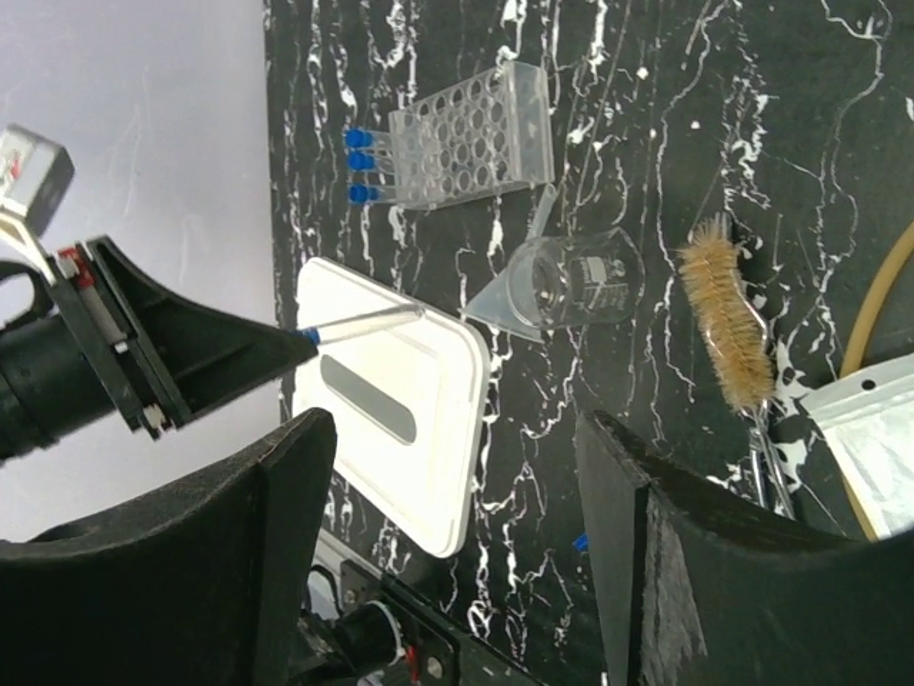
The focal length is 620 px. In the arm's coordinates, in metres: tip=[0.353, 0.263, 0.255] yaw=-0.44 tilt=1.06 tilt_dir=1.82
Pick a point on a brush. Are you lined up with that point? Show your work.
Brush: pixel (733, 325)
Where the gripper would land if lowered straight down: (821, 342)
Error right in the image ≈ -0.031 m
Error up in the image ≈ 0.009 m
Image right, in the arm's axes = (cos(yaw), sin(yaw)) = (cos(-0.44), sin(-0.44)) = (0.905, -0.426)
Image up, in the arm's axes = (-sin(yaw), cos(yaw)) = (0.426, 0.905)
Move = error right × image right + error up × image up = -0.031 × (0.905, -0.426) + 0.009 × (0.426, 0.905) = (-0.024, 0.021) m
Goal = tip + move = (0.353, 0.263) + (-0.024, 0.021) = (0.329, 0.284) m
Distance to move = √((-0.024)² + 0.021²) = 0.032 m
Lined up (within 0.02 m)? 0.032 ≥ 0.02, so no
